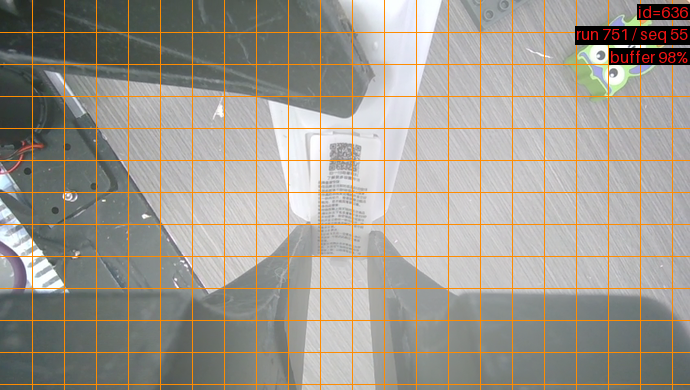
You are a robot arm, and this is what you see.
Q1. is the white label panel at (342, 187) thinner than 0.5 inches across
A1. No

